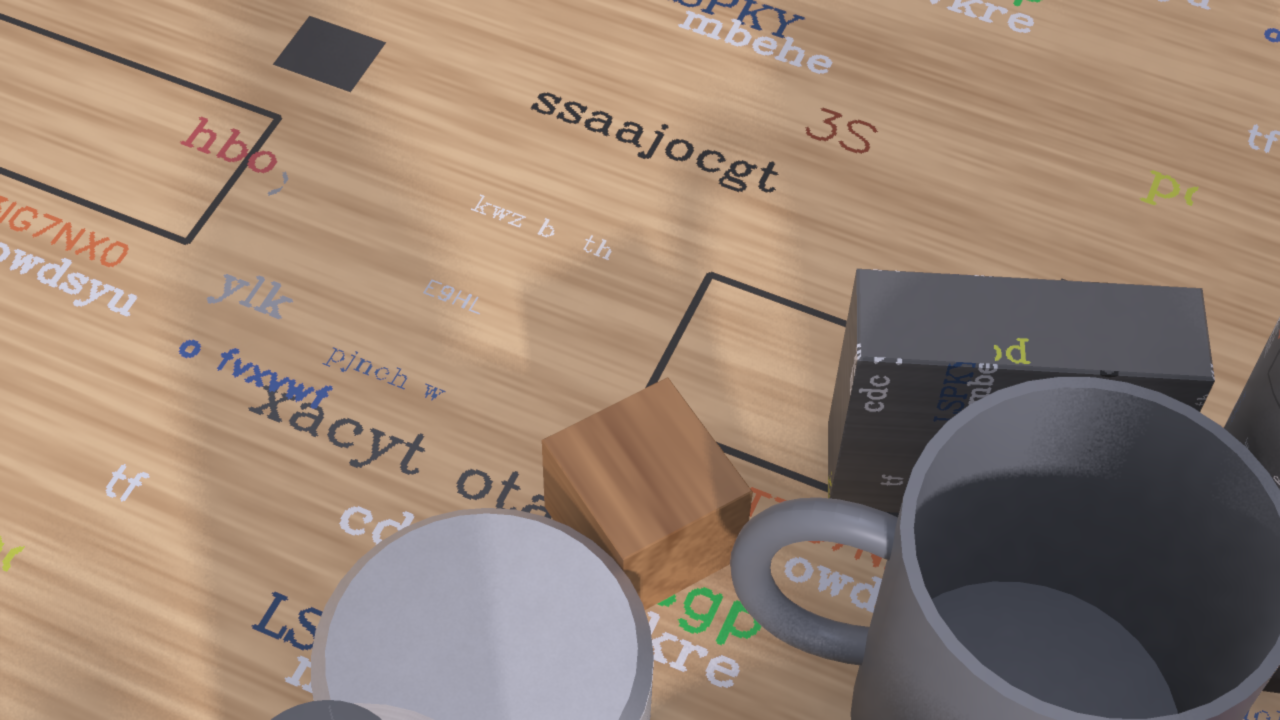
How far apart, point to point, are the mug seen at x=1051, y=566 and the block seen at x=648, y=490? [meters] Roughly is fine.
0.11
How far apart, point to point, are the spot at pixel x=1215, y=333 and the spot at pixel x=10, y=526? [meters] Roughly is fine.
0.35
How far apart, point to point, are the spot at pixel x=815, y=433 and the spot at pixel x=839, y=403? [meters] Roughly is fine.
0.03
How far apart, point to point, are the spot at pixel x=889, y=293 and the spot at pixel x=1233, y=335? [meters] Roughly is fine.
0.14
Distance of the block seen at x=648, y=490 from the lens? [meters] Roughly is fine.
0.50
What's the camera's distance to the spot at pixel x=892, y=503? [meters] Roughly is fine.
0.53
